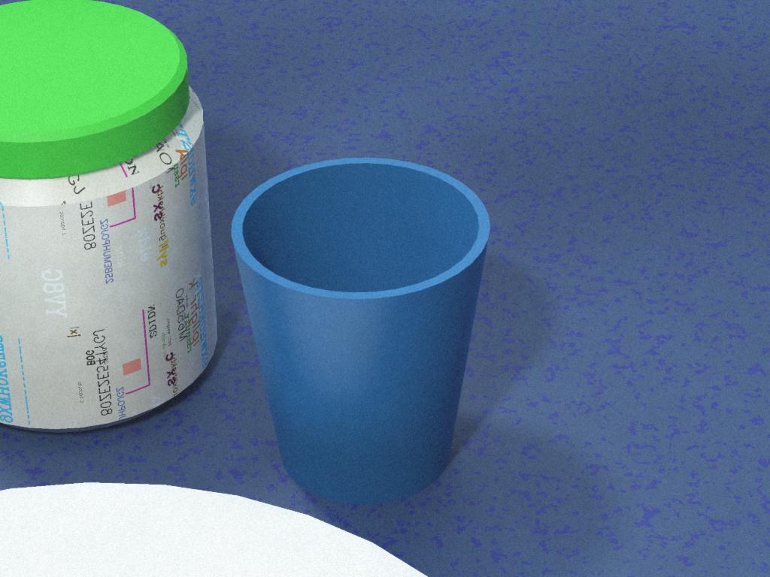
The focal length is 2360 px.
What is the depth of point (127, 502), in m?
0.63
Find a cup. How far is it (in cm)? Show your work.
Position in the image: (362, 351)
Endpoints: (313, 493), (373, 158)
Size in pixels = √((373 − 313)² + (493 − 158)²) = 340 px
Physical size ≈ 9.6 cm
Depth = focal length × physical size ÷ size in pixels = 2360 × 9.6 ÷ 340 = 66.6 cm
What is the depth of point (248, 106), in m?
0.84
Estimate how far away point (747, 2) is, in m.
0.90
